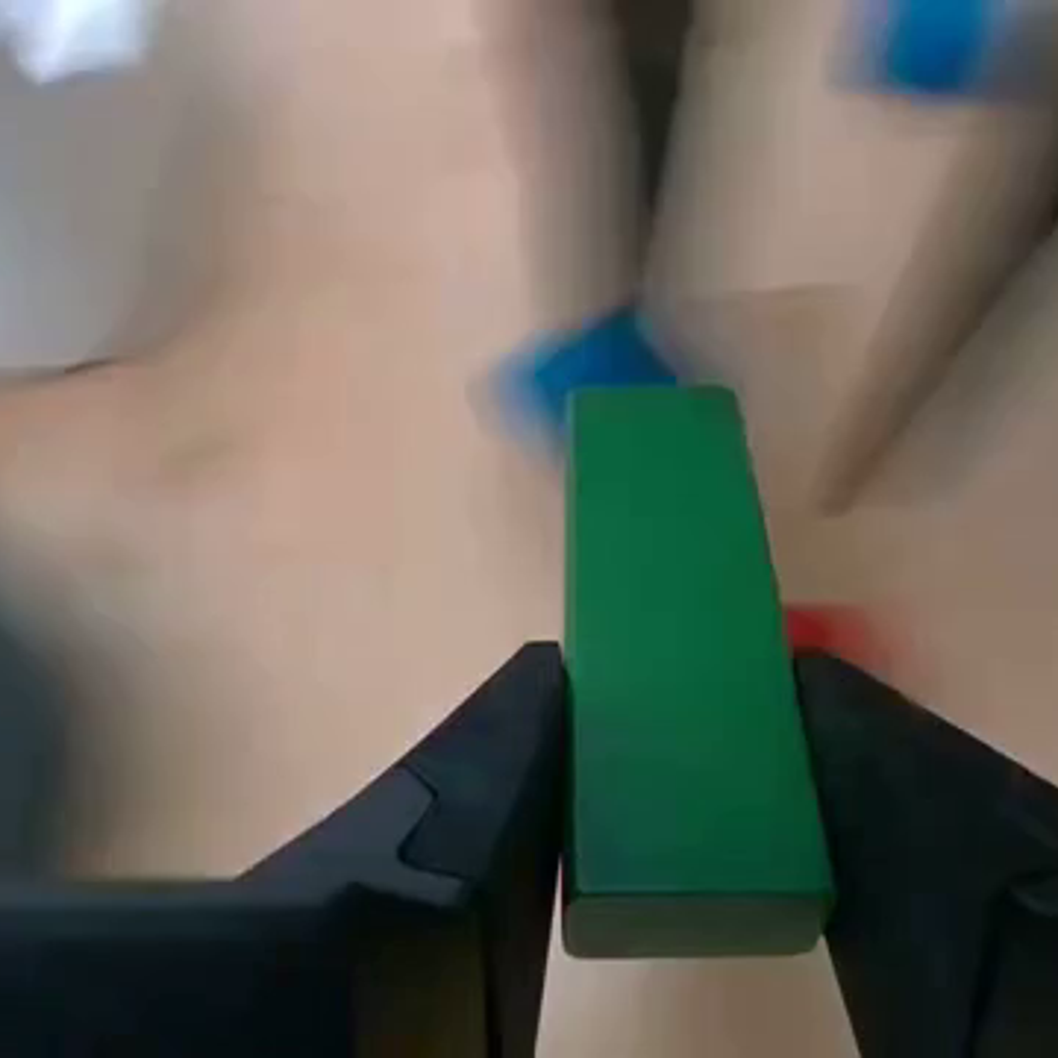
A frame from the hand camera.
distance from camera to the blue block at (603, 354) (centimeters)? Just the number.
19.5
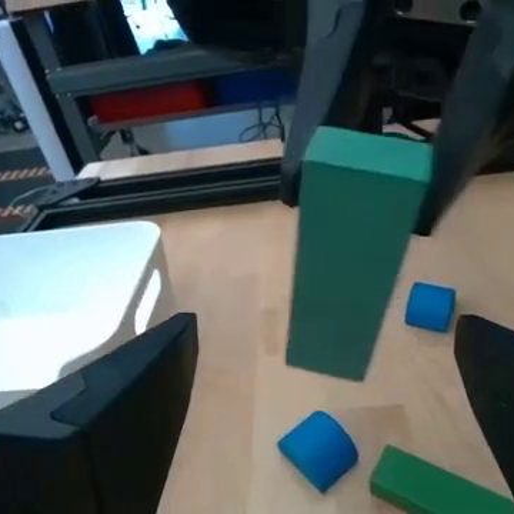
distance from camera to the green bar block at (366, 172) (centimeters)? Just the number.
8.7
